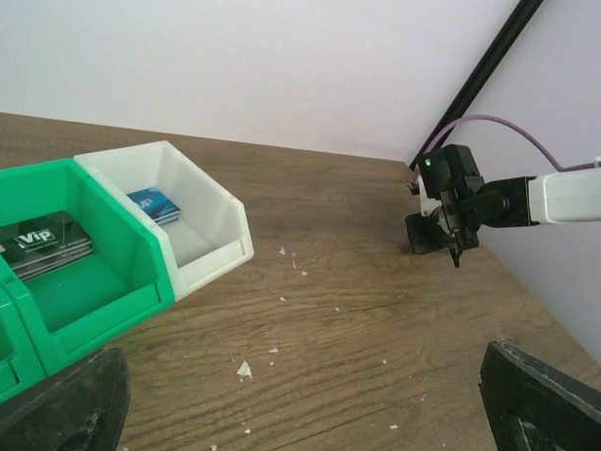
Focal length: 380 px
[INFO] the spot at pixel (x=437, y=353) camera distance: 503 mm
[INFO] closest to lens, the spot at pixel (x=230, y=140) or the spot at pixel (x=175, y=350): the spot at pixel (x=175, y=350)
[INFO] depth margin the spot at pixel (x=193, y=135) over the spot at pixel (x=408, y=432): 290 mm
[INFO] camera depth of the spot at pixel (x=228, y=107): 681 mm
[INFO] the spot at pixel (x=131, y=335) depth from viewpoint: 360 mm
[INFO] Distance (the spot at pixel (x=131, y=335), the spot at pixel (x=175, y=350)): 44 mm
[INFO] distance from the spot at pixel (x=408, y=432) to the spot at pixel (x=228, y=107): 569 mm
